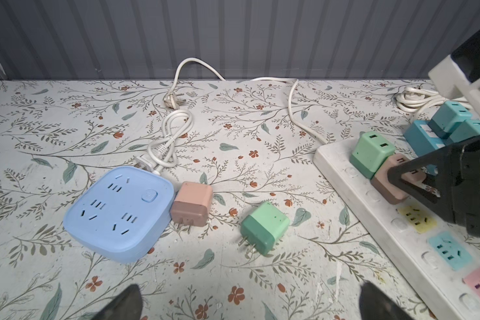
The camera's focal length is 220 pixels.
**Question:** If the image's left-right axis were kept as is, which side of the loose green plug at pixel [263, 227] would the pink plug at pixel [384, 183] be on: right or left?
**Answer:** Right

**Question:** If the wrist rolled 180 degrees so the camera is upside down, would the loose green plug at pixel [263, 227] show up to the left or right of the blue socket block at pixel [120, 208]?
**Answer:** Left

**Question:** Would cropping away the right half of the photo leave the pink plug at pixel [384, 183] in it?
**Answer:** No

